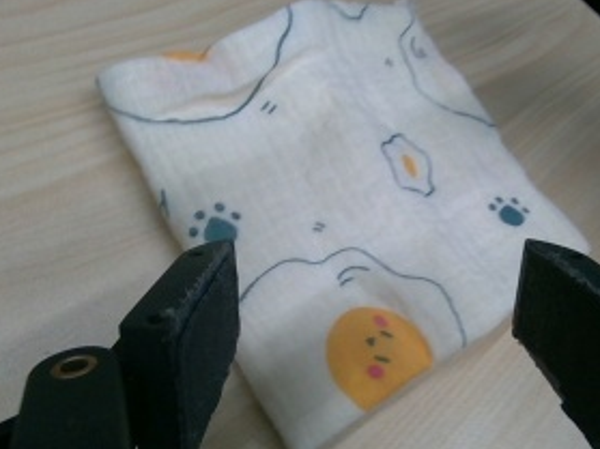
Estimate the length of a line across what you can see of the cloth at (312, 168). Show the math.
Physical size ≈ 13.9 cm
Endpoints: (221, 38), (445, 357)
Size in the image = √((445 - 221)² + (357 - 38)²) = 390 px
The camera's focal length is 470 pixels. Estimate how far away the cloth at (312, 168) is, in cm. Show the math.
Distance = focal length · physical size / size in the image = 470 · 13.9 / 390 = 16.8 cm
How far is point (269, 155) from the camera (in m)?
0.165
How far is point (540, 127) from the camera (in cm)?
25.2
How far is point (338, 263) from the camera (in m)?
0.157
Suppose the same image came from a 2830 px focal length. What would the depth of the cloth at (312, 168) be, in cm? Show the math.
Distance = focal length · physical size / size in the image = 2830 · 13.9 / 390 = 100.9 cm
